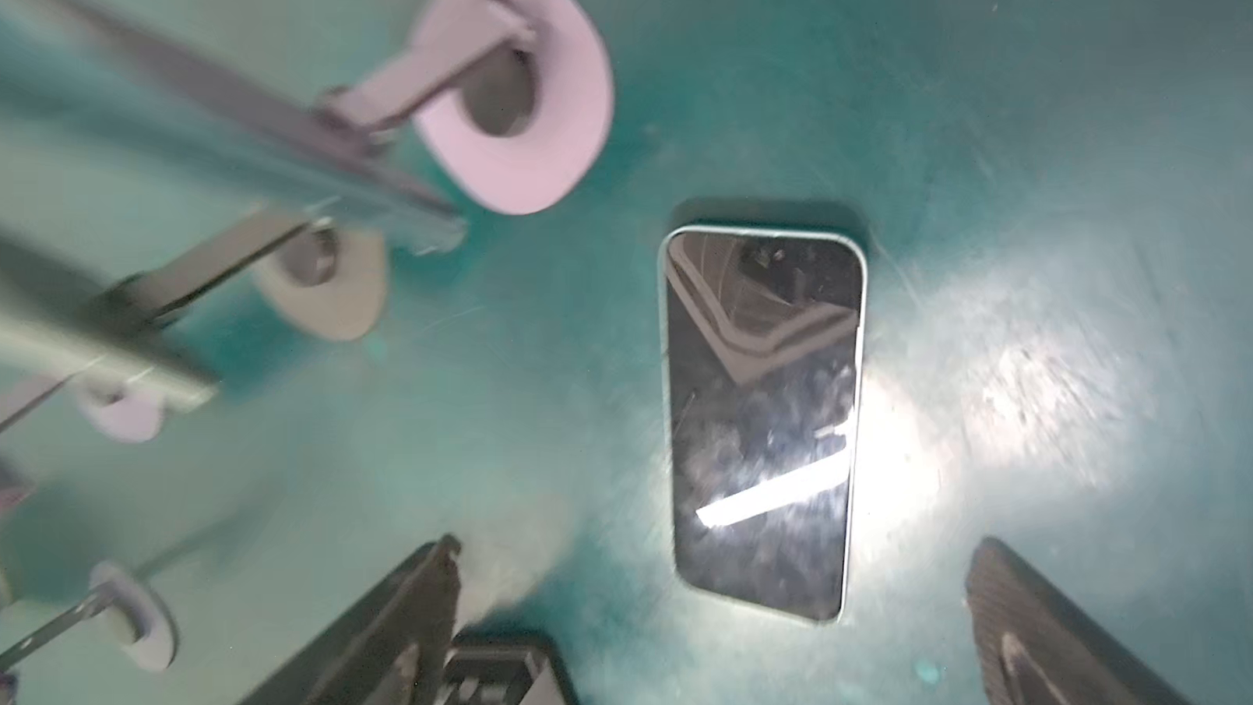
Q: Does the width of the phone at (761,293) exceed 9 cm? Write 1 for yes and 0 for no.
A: 0
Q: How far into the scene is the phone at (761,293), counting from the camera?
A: roughly 7.5 in
